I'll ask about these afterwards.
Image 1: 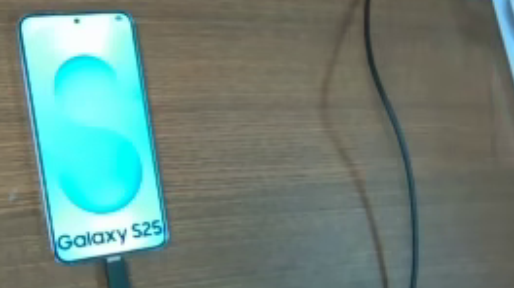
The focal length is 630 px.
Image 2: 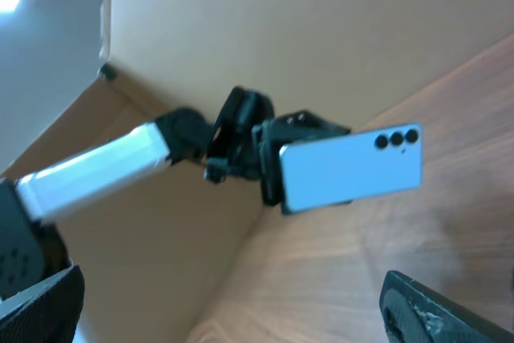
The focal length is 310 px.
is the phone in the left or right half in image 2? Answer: right
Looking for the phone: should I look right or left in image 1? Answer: left
